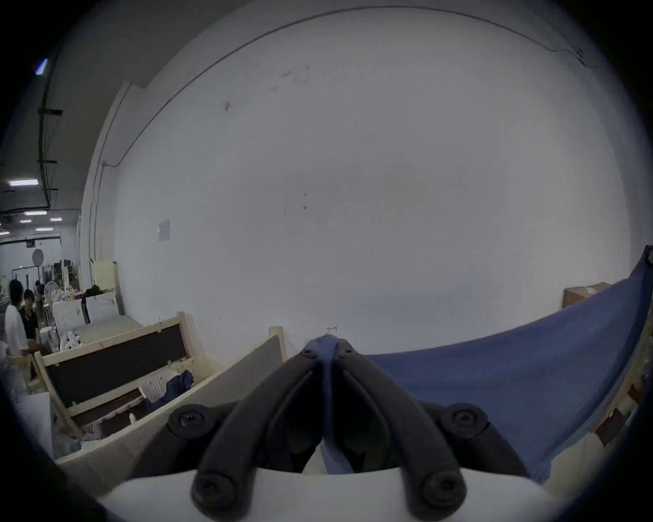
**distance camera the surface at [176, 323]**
Approximately 104.5 centimeters.

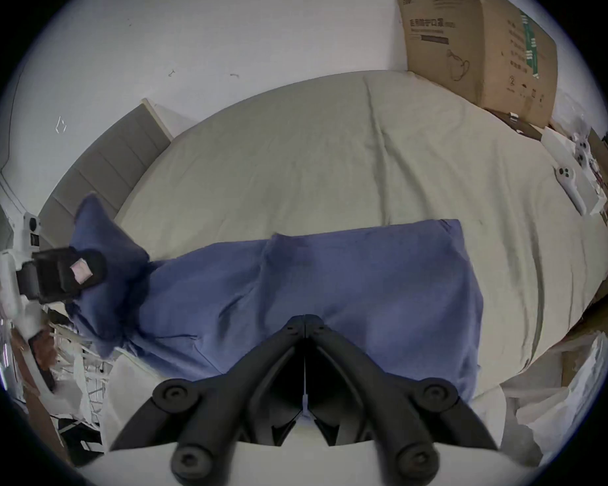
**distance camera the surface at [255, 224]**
Approximately 23.9 centimeters.

